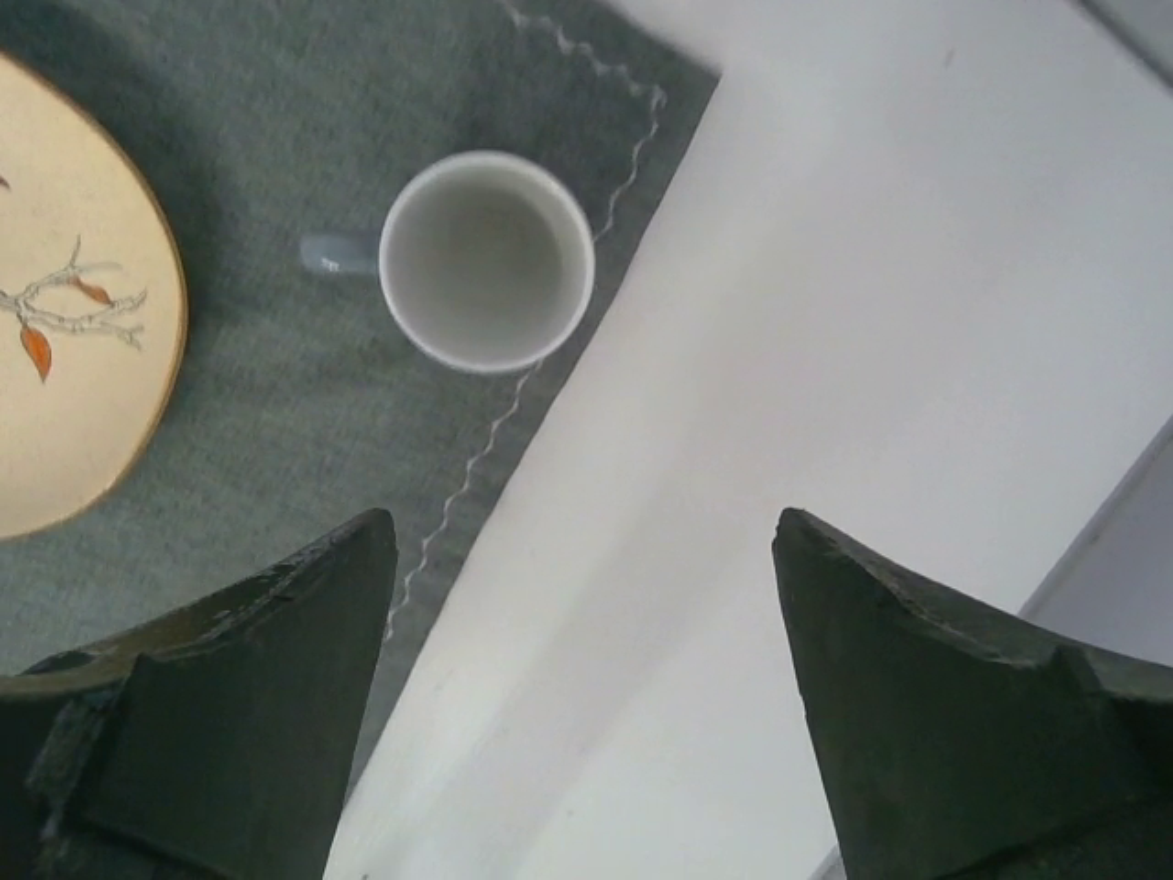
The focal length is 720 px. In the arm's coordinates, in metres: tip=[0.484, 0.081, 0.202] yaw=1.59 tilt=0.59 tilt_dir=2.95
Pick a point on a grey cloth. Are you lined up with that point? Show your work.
Grey cloth: pixel (275, 120)
Going straight down, the gripper lands at: (528, 347)
Gap right in the image ≈ -0.098 m
Gap up in the image ≈ 0.095 m
Image right, in the arm's axes = (cos(yaw), sin(yaw)) = (cos(1.59), sin(1.59)) = (-0.019, 1.000)
Image up, in the arm's axes = (-sin(yaw), cos(yaw)) = (-1.000, -0.019)
Move = gap right * image right + gap up * image up = -0.098 * (-0.019, 1.000) + 0.095 * (-1.000, -0.019) = (-0.093, -0.100) m
Goal = tip + move = (0.484, 0.081) + (-0.093, -0.100) = (0.391, -0.019) m
Length of the move = sqrt((-0.093)^2 + (-0.100)^2) = 0.137 m
Lined up (within 0.02 m)? 0.137 >= 0.02, so no
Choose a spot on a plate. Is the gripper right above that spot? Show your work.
Plate: pixel (92, 275)
Going straight down, the gripper lands at: (528, 347)
Gap right in the image ≈ -0.171 m
Gap up in the image ≈ 0.036 m
Image right, in the arm's axes = (cos(yaw), sin(yaw)) = (cos(1.59), sin(1.59)) = (-0.019, 1.000)
Image up, in the arm's axes = (-sin(yaw), cos(yaw)) = (-1.000, -0.019)
Move = gap right * image right + gap up * image up = -0.171 * (-0.019, 1.000) + 0.036 * (-1.000, -0.019) = (-0.033, -0.172) m
Goal = tip + move = (0.484, 0.081) + (-0.033, -0.172) = (0.451, -0.091) m
Length of the move = sqrt((-0.033)^2 + (-0.172)^2) = 0.175 m
Lined up (within 0.02 m)? 0.175 >= 0.02, so no
